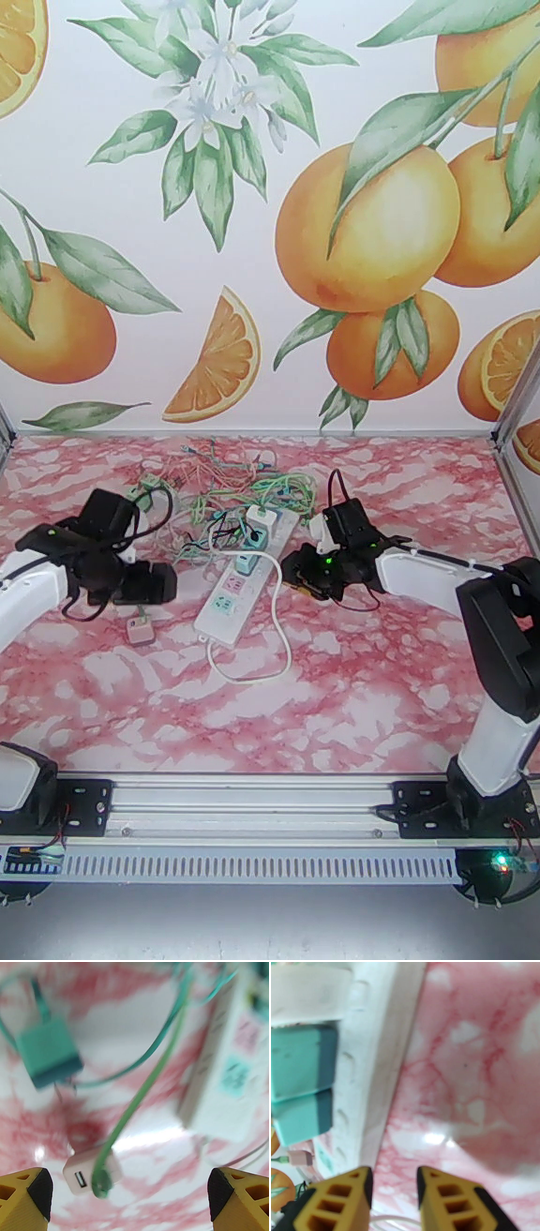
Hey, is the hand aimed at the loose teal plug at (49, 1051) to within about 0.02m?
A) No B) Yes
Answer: A) No
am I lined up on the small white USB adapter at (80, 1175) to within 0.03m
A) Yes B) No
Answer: B) No
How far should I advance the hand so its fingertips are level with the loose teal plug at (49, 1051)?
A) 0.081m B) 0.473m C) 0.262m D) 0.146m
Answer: A) 0.081m
